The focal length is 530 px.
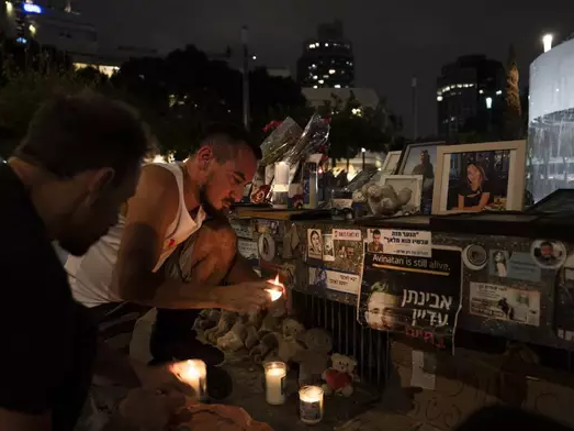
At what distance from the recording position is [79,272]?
2772mm

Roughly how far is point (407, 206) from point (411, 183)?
0.55 ft

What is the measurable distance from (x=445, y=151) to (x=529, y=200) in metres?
1.15

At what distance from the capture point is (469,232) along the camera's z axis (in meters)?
2.28

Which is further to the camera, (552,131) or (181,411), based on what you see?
(552,131)

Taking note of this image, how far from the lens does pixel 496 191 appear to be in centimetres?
270

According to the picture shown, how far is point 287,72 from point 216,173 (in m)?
56.2

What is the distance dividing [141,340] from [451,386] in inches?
102

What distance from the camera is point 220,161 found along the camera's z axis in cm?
291

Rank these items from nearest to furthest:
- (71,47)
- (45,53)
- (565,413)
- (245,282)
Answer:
(565,413) → (245,282) → (45,53) → (71,47)

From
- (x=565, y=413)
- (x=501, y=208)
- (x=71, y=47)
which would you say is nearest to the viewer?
(x=565, y=413)

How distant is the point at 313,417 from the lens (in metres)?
2.75

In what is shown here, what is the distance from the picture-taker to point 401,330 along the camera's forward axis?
8.48ft

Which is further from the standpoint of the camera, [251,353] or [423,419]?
[251,353]

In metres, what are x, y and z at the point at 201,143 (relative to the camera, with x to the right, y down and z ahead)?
(-0.50, -0.42, 3.09)

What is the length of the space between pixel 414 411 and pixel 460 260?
2.94ft

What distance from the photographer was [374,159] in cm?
3191

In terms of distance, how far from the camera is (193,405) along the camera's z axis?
253 centimetres

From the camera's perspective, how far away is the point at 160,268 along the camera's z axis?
128 inches

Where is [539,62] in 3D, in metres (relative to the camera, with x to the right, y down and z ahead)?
(5.28, -3.21, 11.29)

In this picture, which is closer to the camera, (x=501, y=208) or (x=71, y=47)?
(x=501, y=208)

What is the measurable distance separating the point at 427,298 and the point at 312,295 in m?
0.97

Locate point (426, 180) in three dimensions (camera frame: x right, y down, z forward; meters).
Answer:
(0.86, -0.21, 3.33)
